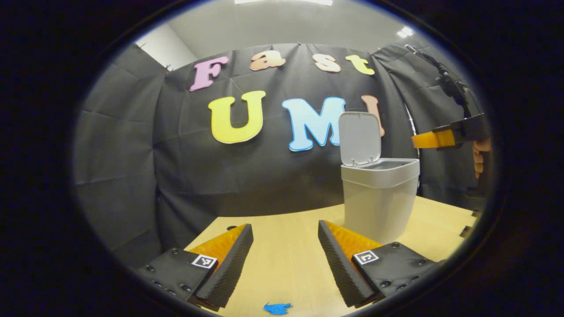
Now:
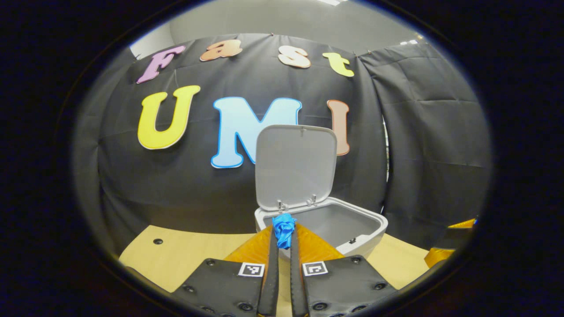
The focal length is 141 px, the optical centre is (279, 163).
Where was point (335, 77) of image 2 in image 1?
[362, 76]
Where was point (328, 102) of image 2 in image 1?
[362, 97]
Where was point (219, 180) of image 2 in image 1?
[296, 161]
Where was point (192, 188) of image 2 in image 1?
[272, 170]
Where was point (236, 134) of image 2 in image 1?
[304, 125]
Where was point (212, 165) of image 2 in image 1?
[290, 149]
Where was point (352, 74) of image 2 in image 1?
[373, 71]
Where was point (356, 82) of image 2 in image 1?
[377, 78]
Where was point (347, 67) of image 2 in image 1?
[367, 66]
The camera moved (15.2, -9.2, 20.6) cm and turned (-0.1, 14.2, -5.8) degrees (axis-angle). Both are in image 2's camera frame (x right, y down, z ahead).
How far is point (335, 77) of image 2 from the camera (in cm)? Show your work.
Match in image 1: (362, 76)
Lens distortion: too large to triangulate
Depth ≈ 70.5 cm
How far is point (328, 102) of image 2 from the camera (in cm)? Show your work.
Match in image 1: (362, 97)
Lens distortion: too large to triangulate
Depth ≈ 67.1 cm
